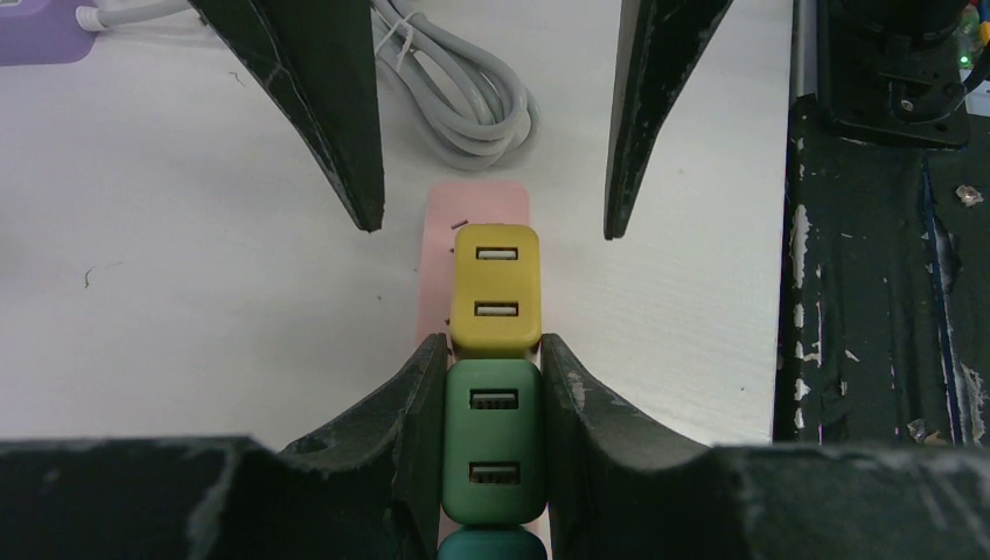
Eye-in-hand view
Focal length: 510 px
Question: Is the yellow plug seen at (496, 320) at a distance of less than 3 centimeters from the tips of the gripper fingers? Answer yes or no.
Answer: Yes.

